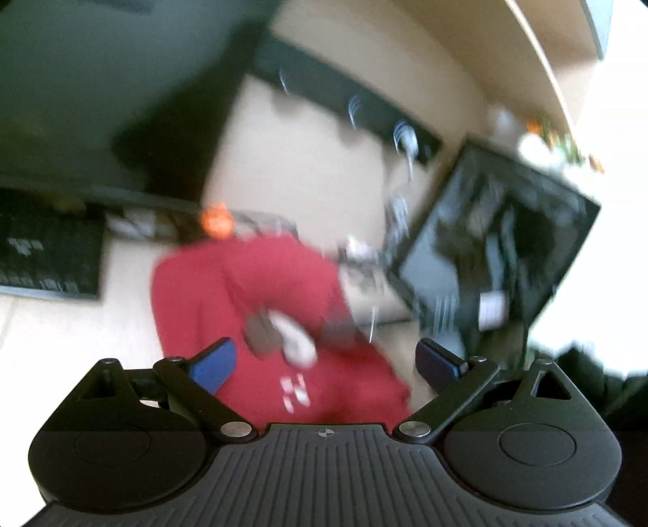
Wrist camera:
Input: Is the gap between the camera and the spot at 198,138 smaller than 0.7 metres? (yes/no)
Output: yes
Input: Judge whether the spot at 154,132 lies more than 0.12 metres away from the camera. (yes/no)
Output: yes
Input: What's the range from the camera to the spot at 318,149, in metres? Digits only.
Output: 0.536
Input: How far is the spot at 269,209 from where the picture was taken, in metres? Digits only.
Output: 0.561
